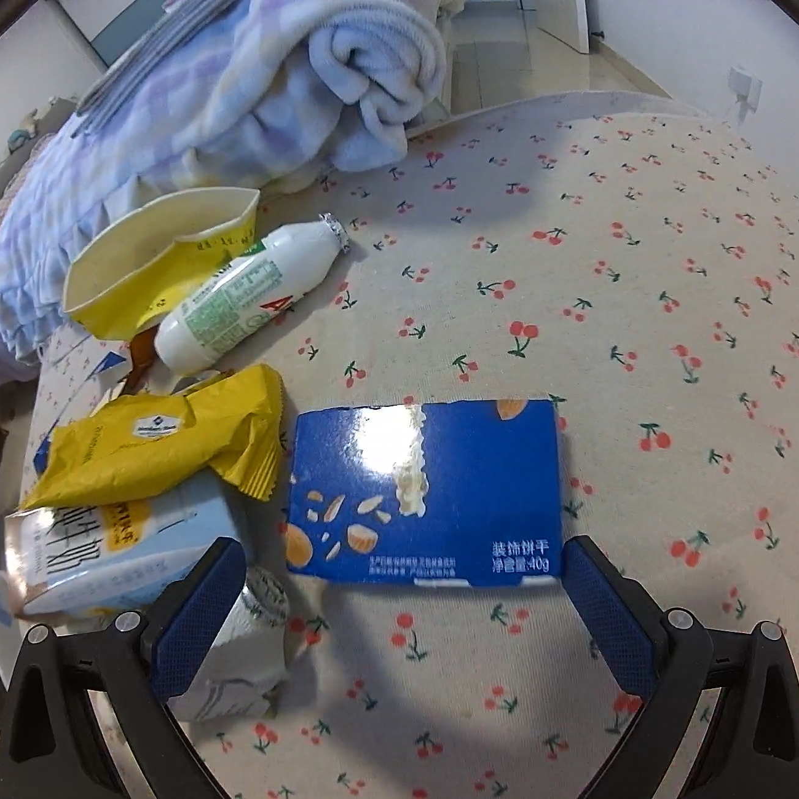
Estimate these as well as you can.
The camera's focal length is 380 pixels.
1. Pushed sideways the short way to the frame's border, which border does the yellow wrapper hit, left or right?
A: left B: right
A: left
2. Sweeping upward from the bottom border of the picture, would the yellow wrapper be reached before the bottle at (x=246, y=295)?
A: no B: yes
B: yes
